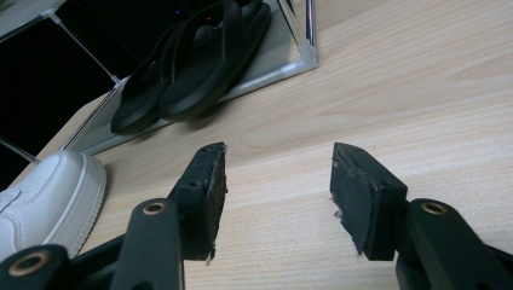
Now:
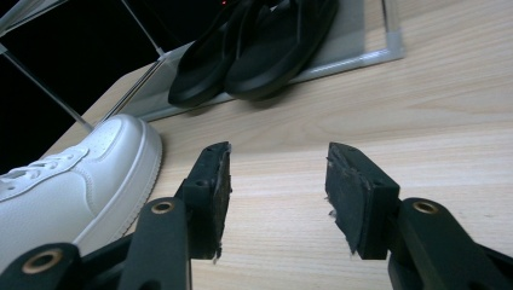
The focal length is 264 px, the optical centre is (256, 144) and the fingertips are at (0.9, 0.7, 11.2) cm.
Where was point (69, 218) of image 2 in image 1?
out of view
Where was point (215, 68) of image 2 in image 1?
[154, 93]
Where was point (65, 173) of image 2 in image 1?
out of view
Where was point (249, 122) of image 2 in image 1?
[187, 143]
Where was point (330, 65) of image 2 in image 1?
[256, 80]
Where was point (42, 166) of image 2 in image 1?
out of view
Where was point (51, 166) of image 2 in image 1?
out of view
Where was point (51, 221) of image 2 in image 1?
out of view
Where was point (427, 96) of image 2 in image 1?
[334, 102]
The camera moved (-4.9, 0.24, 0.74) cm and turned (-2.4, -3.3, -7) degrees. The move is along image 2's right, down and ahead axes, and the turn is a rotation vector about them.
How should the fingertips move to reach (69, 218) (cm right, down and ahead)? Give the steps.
In image 1: out of view, so can't triangulate
Depth ≈ 20.7 cm
Right of the camera ≈ -14.8 cm
Down from the camera ≈ 5.9 cm
From the fingertips = (right, down, depth) - fingertips = (-14.8, 5.9, 20.7) - (0.9, 0.7, 11.2) = (-15.7, 5.2, 9.5) cm
Between the fingers? no
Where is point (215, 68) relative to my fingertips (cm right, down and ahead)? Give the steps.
In image 1: (154, 93)
Lens distortion: small
Corrected for the turn = (154, 93) rotated by (2.4, 3.3, 7) degrees = (178, 72)
Parallax in x = 178 - 215 = -37 px
Pixels from centre = 178 - 256 = -78 px
Depth = (focal length × move right - pixels from centre × move ahead) / parallax = (264 × (-4.9) - (-78) × 0.74) / (-37) = (-1293.6 - (-57.72)) / (-37) = -1235.88 / (-37) = 33.4 cm
Right of the camera ≈ -5.1 cm
Down from the camera ≈ -9.8 cm
From the fingertips = (right, down, depth) - fingertips = (-5.1, -9.8, 33.4) - (0.9, 0.7, 11.2) = (-6.0, -10.5, 22.2) cm
Between the fingers? no
